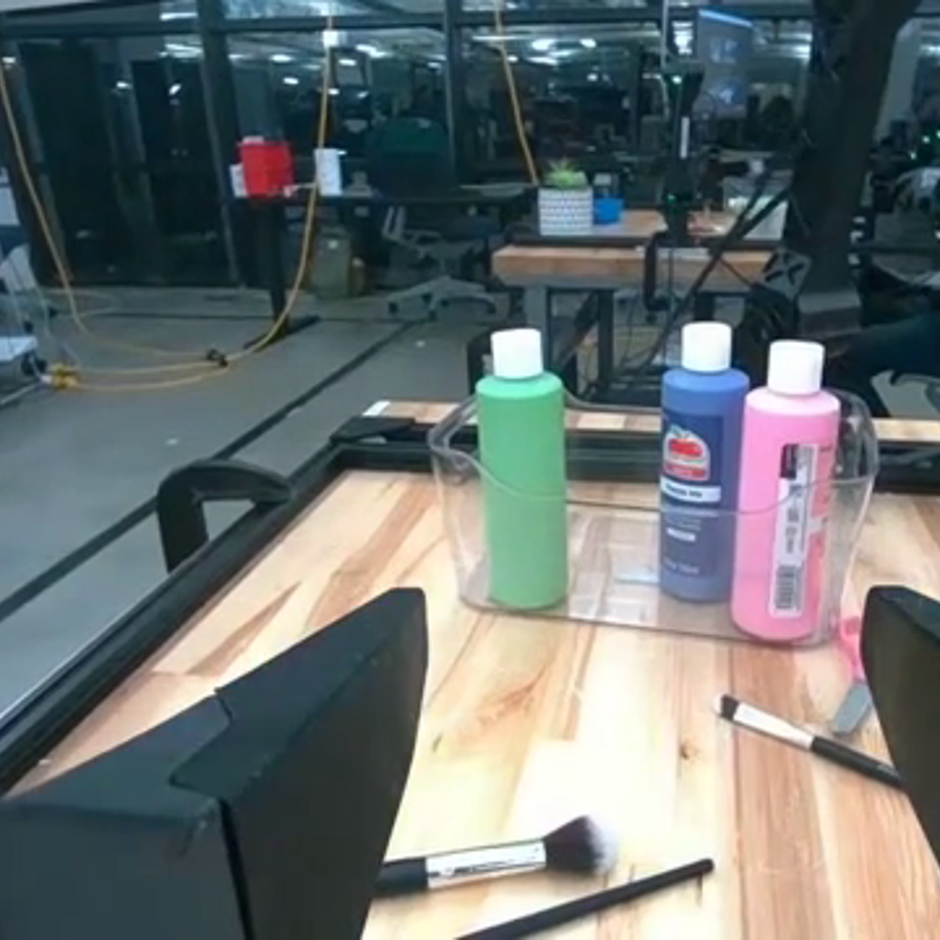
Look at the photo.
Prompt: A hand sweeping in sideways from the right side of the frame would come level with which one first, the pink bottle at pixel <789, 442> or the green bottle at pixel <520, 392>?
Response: the pink bottle

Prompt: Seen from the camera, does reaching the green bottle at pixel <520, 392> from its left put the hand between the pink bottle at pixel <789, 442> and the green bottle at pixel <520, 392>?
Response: no

